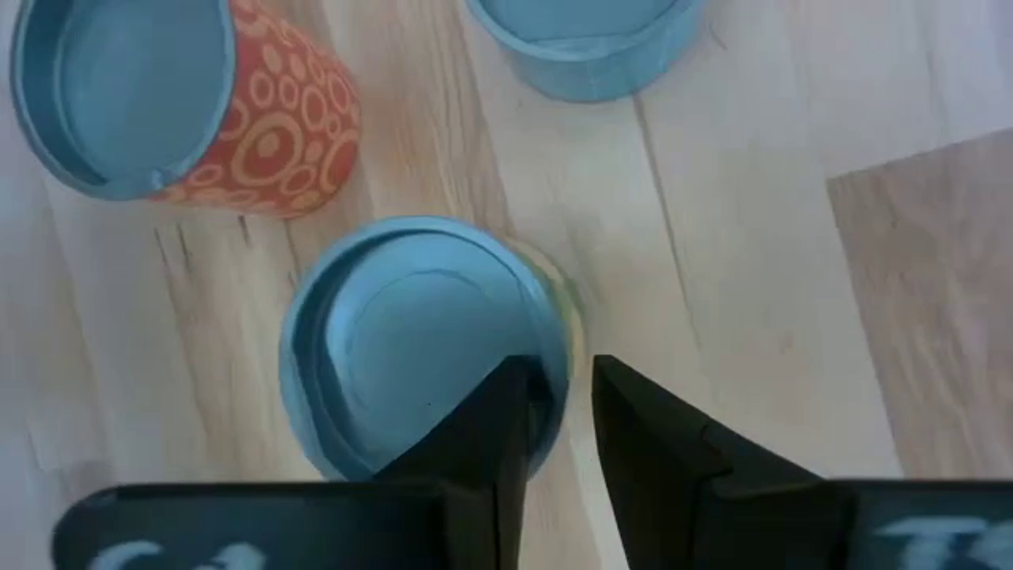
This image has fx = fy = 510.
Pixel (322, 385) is 5.2 centimetres above the floor.
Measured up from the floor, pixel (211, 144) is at 5.7 centimetres.
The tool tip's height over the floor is 4.8 centimetres.
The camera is 15.6 centimetres above the floor.
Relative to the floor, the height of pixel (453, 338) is 5.1 centimetres.
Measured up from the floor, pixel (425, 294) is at 5.1 centimetres.
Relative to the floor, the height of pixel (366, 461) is 5.2 centimetres.
